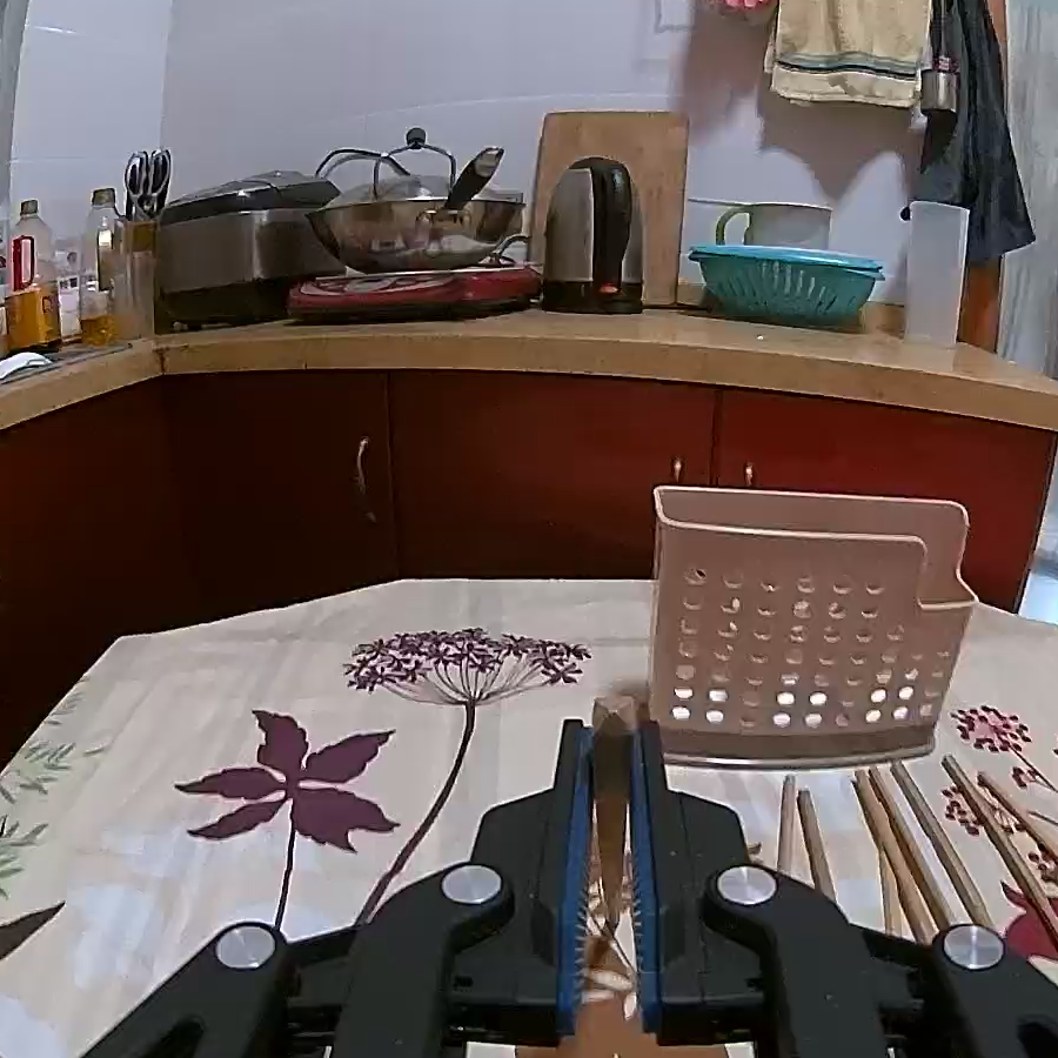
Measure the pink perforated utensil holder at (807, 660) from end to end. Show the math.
Physical span ~ 16.1 cm
Edge pixels: (807, 769), (816, 493)
Span in pixels = sqrt((816 - 807)**2 + (769 - 493)**2) = 276 px
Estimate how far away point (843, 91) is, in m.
0.935
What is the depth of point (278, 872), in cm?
30.5
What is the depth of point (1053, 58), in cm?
103.1
